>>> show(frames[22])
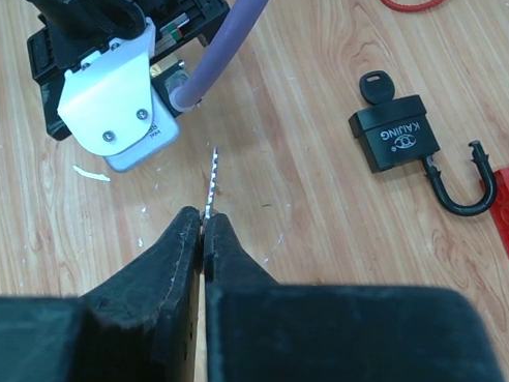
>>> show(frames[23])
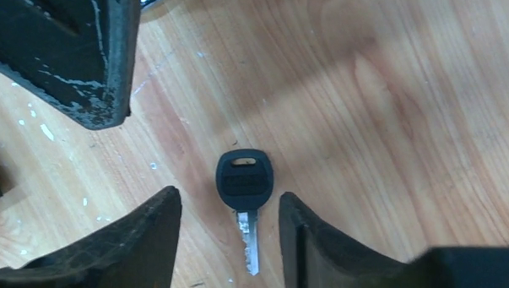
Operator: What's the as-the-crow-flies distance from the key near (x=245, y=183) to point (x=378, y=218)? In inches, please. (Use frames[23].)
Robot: about 2.6 in
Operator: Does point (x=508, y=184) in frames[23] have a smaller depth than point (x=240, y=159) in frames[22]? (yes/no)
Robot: yes
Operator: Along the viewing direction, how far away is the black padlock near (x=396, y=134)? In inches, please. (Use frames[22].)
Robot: about 13.4 in
